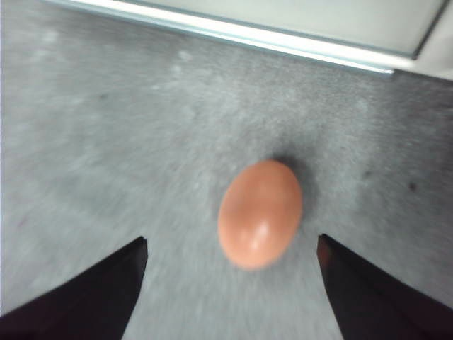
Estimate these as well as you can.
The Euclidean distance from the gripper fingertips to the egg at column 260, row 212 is 40 mm.
